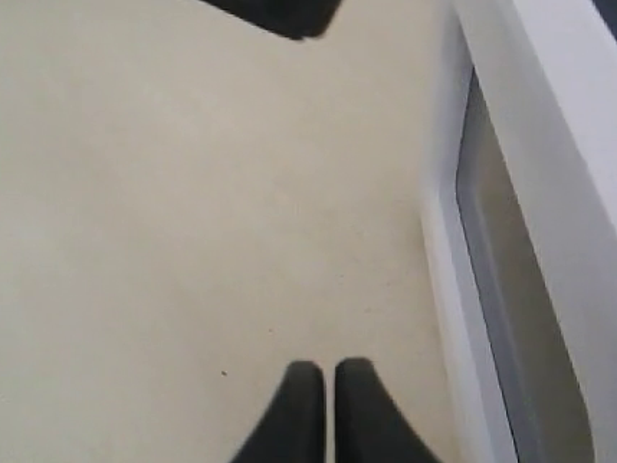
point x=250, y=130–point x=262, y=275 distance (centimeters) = 16.9
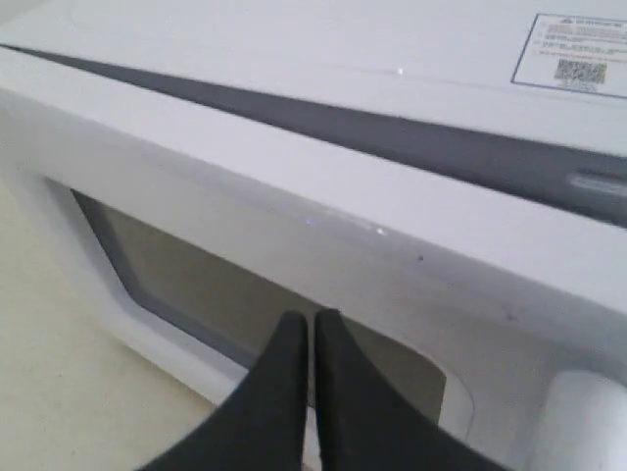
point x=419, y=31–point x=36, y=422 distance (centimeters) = 39.0
